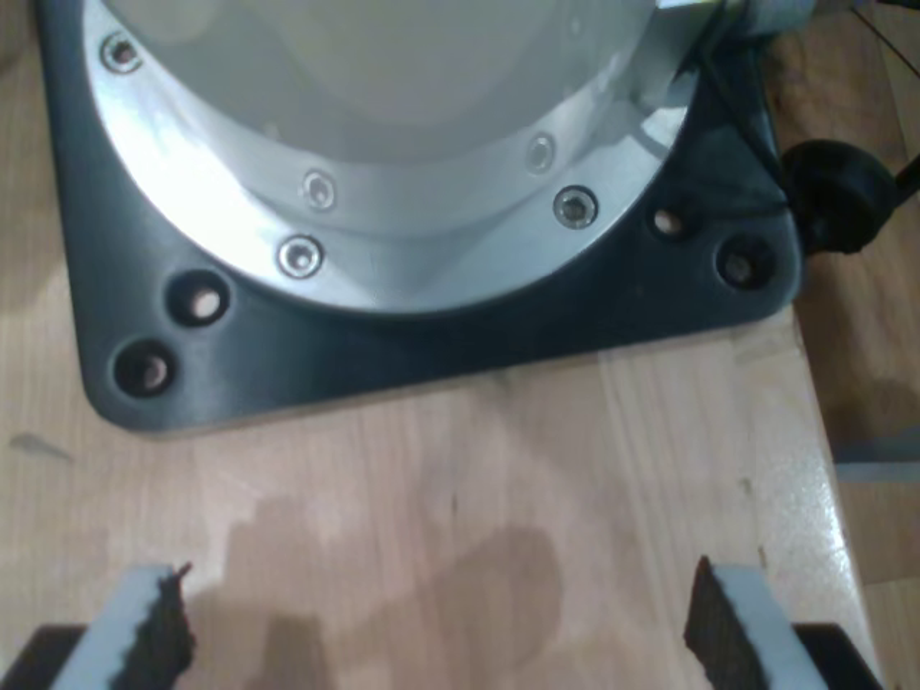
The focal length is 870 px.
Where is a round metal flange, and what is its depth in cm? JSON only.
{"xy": [433, 255], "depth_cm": 14.8}
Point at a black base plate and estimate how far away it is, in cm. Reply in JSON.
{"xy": [276, 352], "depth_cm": 17.6}
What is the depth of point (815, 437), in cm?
18.1
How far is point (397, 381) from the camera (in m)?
0.18
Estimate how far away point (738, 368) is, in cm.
18.2
